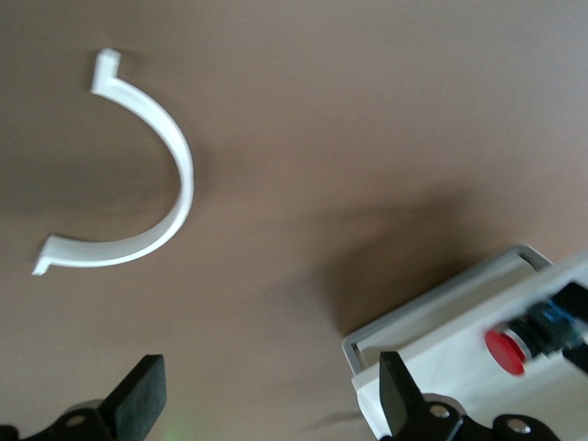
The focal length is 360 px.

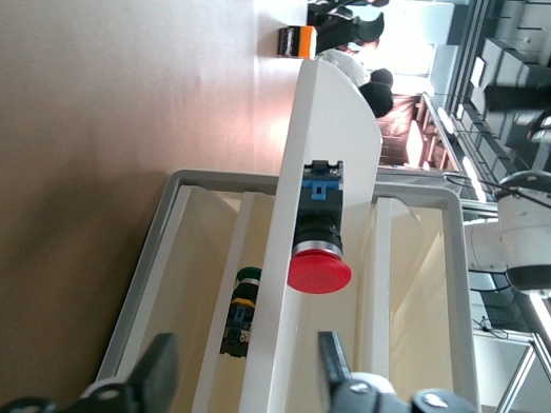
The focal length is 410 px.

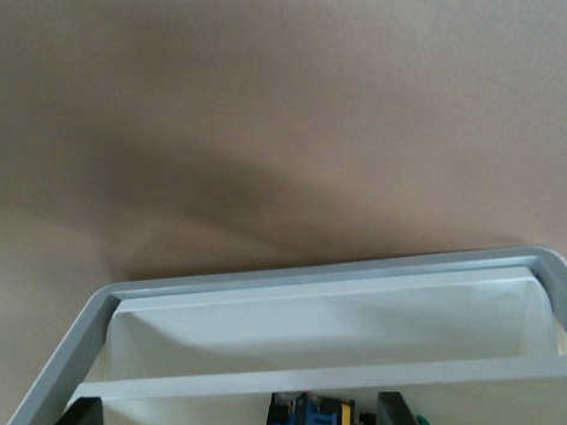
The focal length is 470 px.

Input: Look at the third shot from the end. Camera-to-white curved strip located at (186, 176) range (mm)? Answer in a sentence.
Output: That's 300 millimeters.
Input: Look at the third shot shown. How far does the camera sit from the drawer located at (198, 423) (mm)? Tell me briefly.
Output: Around 239 millimeters.
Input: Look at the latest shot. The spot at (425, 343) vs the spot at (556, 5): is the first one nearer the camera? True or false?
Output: False
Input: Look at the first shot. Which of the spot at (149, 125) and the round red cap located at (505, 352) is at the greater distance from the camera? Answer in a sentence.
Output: The farther one is the round red cap located at (505, 352).
